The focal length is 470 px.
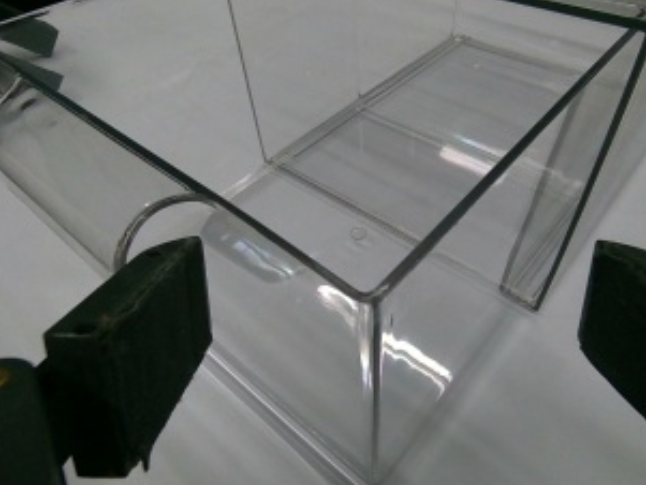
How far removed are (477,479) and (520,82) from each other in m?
0.24

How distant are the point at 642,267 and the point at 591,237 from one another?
5.44 inches

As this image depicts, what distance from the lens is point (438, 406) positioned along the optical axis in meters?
0.15

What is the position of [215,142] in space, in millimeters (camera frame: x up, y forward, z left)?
(56, 269, 60)

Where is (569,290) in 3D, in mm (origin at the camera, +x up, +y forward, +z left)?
(-20, 181, -100)

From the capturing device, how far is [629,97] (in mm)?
107

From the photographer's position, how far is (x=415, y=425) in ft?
0.49

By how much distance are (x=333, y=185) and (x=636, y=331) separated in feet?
0.57

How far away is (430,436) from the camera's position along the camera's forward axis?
0.15 metres

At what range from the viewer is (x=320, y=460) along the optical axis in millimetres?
147

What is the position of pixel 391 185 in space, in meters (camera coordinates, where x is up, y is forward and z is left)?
(0.029, 0.233, -0.035)

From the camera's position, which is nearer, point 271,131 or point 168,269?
point 168,269

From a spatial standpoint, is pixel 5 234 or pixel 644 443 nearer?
pixel 644 443

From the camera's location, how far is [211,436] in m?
0.16

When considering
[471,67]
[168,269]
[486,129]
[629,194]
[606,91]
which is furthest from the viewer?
[471,67]

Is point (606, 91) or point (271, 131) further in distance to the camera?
point (271, 131)

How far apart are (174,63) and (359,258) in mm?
136

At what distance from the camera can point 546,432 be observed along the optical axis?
0.15 metres

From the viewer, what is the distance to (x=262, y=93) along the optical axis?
223 mm

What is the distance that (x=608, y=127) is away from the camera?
114 mm

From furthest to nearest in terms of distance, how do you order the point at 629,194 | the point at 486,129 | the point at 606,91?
the point at 486,129 → the point at 629,194 → the point at 606,91

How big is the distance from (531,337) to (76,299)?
0.18 m

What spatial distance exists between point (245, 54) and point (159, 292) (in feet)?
0.52
